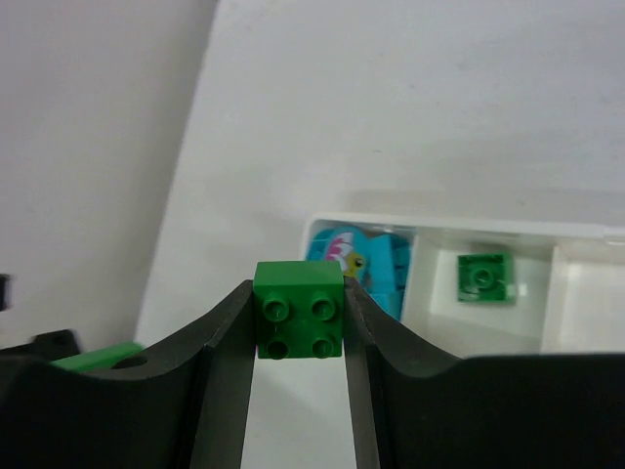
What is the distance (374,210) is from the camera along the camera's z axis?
13.66 inches

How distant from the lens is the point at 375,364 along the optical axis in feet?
0.240

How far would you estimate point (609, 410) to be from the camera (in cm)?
3.0

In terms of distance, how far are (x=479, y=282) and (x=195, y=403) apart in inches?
8.77

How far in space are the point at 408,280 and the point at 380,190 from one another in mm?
109

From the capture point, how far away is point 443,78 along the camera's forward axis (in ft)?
1.059

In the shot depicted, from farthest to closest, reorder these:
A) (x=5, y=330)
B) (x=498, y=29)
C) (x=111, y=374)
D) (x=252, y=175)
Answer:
(x=5, y=330) → (x=252, y=175) → (x=498, y=29) → (x=111, y=374)

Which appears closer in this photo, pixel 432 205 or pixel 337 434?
pixel 432 205

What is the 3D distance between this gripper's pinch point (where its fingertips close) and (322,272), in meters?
0.014

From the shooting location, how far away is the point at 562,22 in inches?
10.49

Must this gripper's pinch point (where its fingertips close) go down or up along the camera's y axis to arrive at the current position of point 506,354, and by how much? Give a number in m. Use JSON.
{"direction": "down", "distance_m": 0.057}

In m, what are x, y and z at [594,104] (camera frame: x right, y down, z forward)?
(0.180, -0.086, 0.245)

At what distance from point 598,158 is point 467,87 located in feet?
0.370

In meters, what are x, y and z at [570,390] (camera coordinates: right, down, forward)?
(0.021, 0.013, 0.031)

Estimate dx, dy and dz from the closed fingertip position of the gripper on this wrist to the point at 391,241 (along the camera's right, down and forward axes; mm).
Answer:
(63, -16, 140)

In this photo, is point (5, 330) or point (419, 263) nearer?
point (419, 263)

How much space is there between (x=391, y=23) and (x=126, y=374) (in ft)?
1.310

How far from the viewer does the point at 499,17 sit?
0.298 meters

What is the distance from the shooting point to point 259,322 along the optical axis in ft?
0.446

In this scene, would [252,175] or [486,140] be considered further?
[252,175]

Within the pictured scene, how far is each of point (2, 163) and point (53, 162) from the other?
2.35 inches

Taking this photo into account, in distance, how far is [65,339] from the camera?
227 millimetres

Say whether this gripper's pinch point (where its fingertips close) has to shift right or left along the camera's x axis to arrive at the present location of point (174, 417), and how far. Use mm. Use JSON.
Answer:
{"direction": "left", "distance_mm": 17}

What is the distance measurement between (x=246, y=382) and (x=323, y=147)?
0.321m

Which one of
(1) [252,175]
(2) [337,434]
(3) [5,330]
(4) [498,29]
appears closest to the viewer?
(4) [498,29]

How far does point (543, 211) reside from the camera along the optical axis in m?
0.255

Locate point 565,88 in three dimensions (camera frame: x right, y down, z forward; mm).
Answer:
(170, -101, 258)
